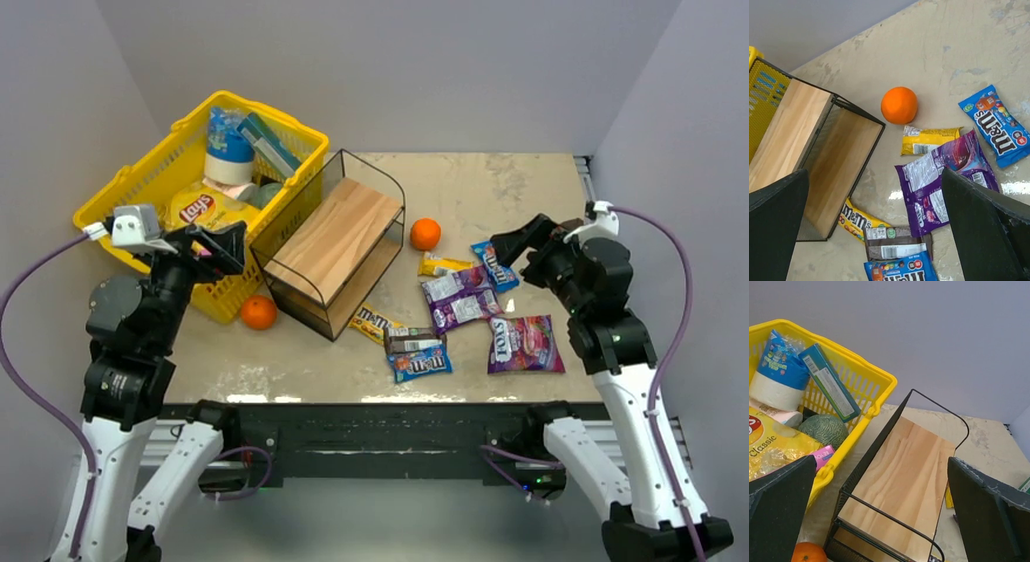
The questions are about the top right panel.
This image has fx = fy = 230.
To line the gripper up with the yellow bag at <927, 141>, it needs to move 0.10 m right.
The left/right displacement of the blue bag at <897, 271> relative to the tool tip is 0.04 m right.
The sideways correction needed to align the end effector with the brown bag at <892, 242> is 0.03 m right.
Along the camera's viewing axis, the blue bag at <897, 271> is 0.39 m out.
